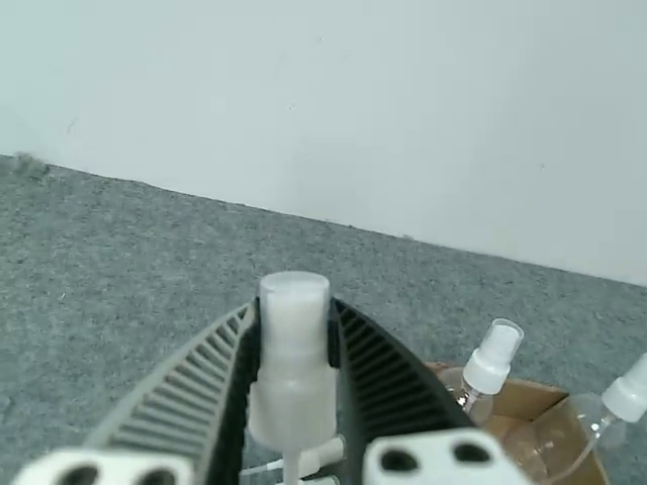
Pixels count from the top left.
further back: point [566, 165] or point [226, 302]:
point [566, 165]
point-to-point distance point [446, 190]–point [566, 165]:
117 millimeters
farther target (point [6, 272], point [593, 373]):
point [593, 373]
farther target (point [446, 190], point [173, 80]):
point [446, 190]
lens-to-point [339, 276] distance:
426 millimeters
